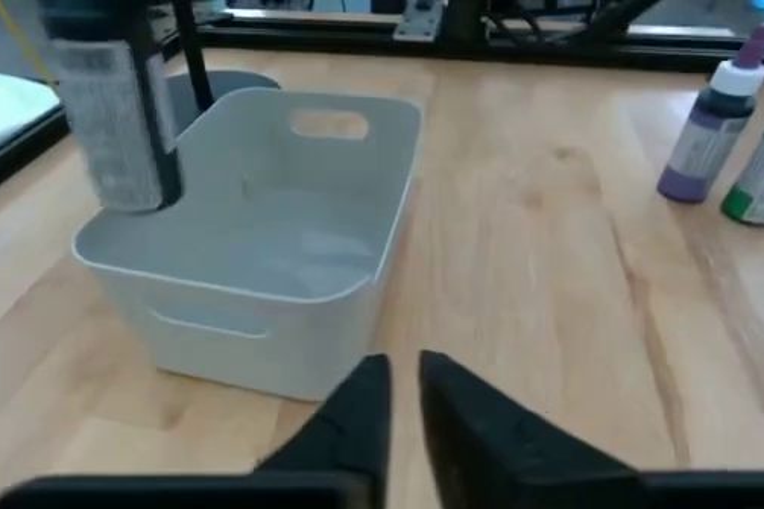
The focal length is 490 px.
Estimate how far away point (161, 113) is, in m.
0.186
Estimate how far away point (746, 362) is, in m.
0.263
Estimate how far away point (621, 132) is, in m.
0.456
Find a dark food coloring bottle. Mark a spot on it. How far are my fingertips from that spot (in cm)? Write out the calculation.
Where the fingertips would meet: at (400, 365), depth ≈ 11.0 cm
Dark food coloring bottle: at (723, 107), depth ≈ 32.3 cm
Ahead = object depth - fingertip depth = 32.3 - 11.0 = 21.3 cm
Right of the fingertips ≈ 23.5 cm
Down from the fingertips ≈ -13.3 cm
Straight-line distance = sqrt(ahead^2 + right^2 + down^2) = sqrt(21.3^2 + 23.5^2 + (-13.3)^2) = 34.4 cm
